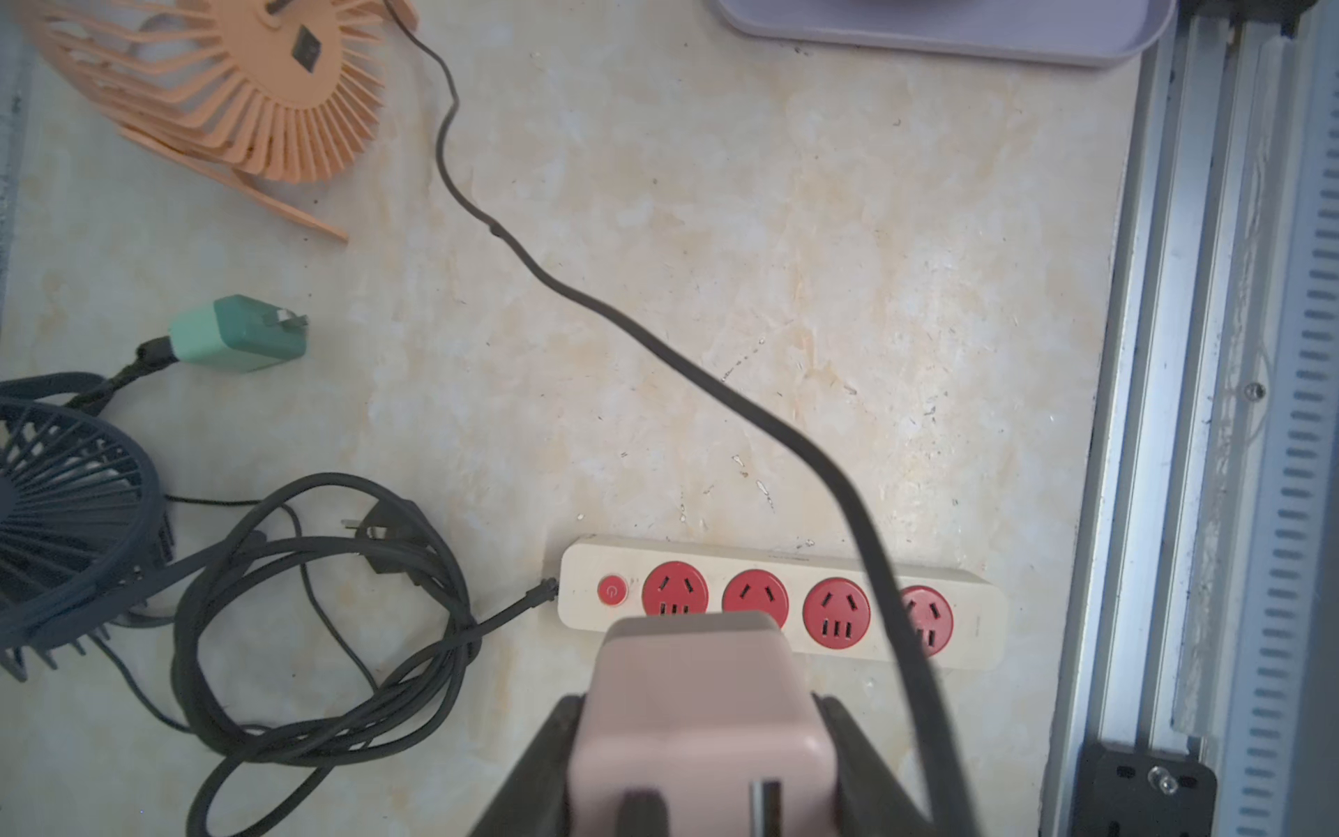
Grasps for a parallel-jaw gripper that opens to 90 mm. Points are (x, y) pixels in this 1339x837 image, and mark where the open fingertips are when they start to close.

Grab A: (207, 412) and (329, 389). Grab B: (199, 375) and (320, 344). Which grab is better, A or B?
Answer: B

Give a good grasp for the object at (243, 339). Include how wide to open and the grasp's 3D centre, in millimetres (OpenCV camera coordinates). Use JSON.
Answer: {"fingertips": [[200, 379], [313, 295]], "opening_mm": 84, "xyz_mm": [-257, -58, 281]}

